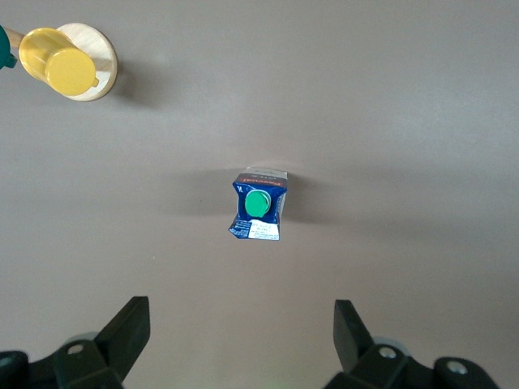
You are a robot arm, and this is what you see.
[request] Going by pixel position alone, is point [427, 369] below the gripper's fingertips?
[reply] yes
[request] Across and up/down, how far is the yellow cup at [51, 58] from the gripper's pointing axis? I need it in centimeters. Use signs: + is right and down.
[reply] (-26.9, -22.4)
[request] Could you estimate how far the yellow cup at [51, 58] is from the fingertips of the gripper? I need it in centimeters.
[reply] 44.0
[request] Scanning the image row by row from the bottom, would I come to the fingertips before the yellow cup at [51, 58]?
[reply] yes
